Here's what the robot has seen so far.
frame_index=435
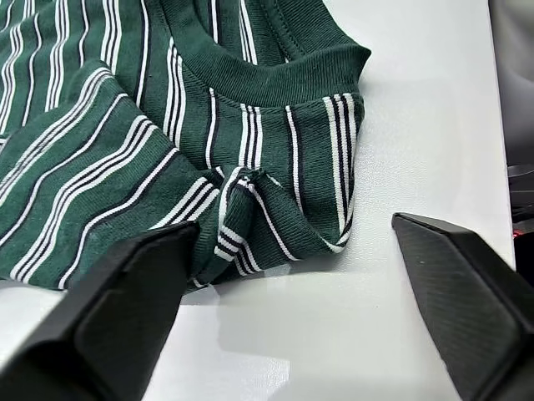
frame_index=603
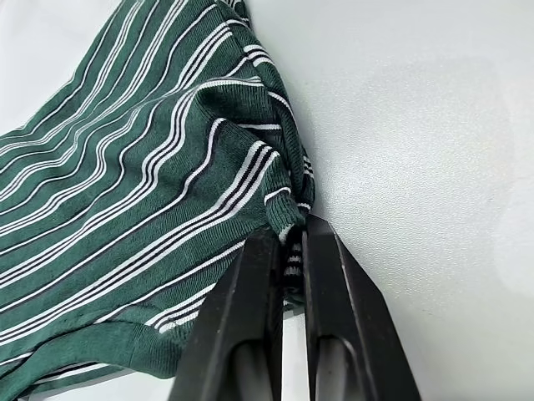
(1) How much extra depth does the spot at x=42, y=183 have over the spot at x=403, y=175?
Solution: approx. 91 millimetres
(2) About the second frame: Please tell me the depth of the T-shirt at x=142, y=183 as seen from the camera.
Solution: approx. 135 millimetres
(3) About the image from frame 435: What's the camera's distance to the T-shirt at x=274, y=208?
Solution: approx. 96 millimetres
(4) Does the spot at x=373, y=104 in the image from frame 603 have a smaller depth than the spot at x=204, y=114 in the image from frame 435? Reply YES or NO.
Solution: YES
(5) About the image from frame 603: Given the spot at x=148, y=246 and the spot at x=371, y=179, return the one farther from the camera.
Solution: the spot at x=148, y=246
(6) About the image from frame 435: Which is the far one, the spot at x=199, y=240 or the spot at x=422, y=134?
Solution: the spot at x=422, y=134
